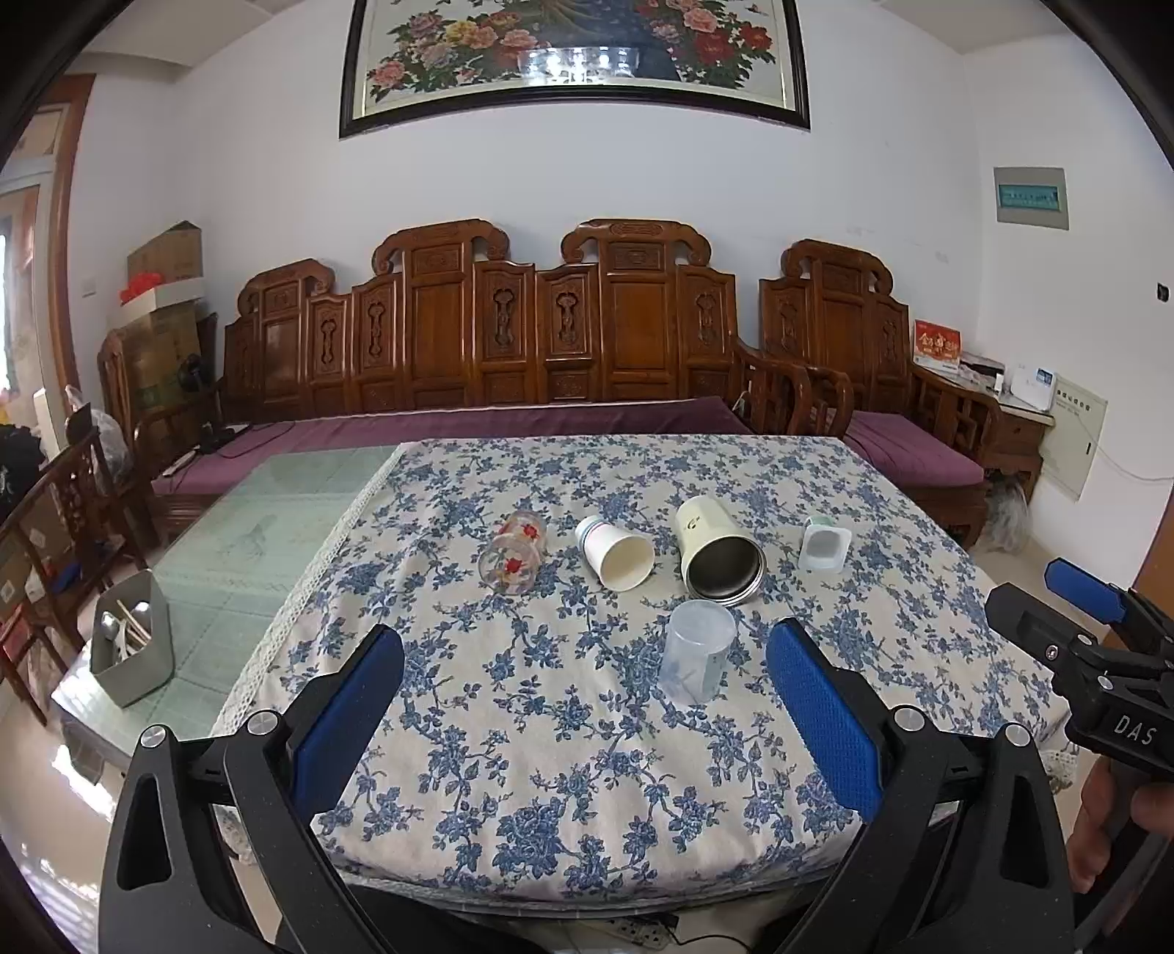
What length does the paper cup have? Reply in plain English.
That's around 3.7 inches.

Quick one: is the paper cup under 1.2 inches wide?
No

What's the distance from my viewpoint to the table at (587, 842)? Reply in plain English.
I'd say 10.0 inches.

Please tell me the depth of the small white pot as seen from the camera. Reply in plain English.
That's 20.2 inches.

